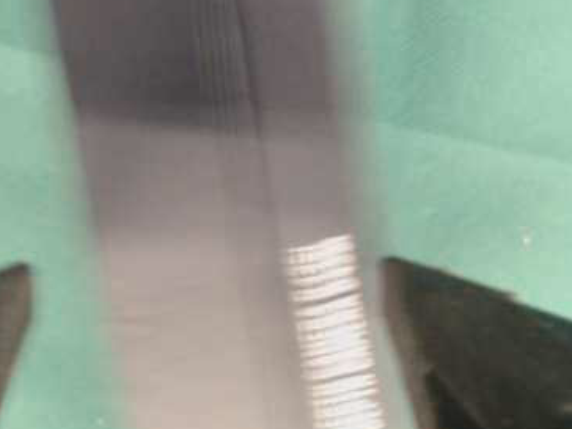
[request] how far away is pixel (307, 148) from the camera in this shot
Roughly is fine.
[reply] about 18 centimetres
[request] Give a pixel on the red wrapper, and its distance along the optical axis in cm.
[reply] not visible
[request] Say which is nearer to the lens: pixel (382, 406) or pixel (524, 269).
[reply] pixel (382, 406)
